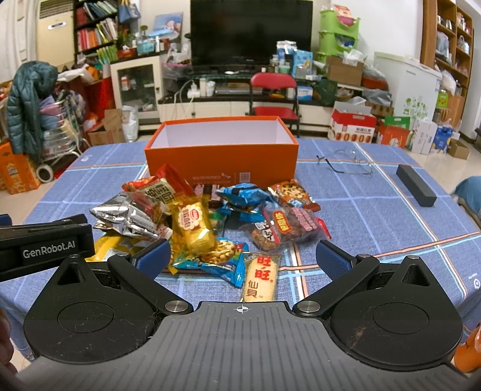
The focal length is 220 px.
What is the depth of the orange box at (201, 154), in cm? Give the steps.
Physical span ≈ 28.6 cm
Edges: (145, 157), (298, 150)
Apparent span = √((298 − 145)² + (157 − 150)²) = 153 px
Distance from the camera = focal length × physical span ÷ apparent span = 220 × 28.6 ÷ 153 = 41.1 cm
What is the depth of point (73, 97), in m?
1.141
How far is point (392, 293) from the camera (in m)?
0.055
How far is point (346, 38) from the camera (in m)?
1.517
